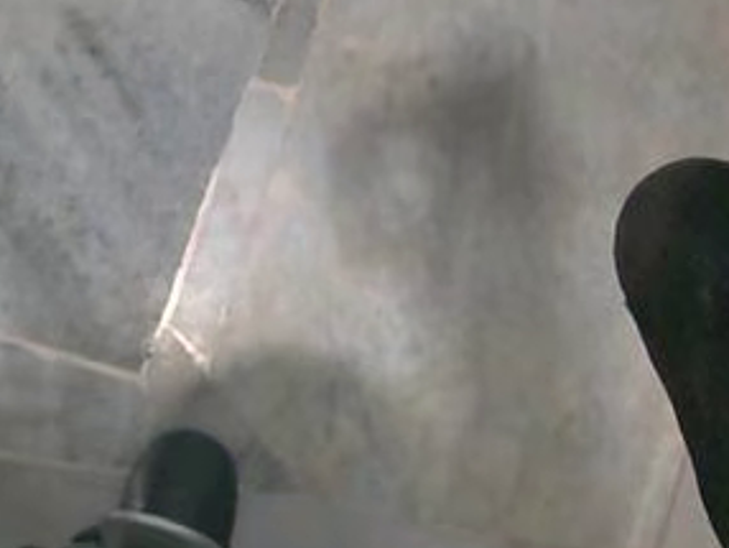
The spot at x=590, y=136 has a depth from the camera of 67.5 centimeters.
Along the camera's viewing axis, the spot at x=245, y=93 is 65.3 centimeters out.
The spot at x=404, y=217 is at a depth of 66.4 centimeters.
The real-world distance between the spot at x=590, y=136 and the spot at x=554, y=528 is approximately 24.2 centimeters.
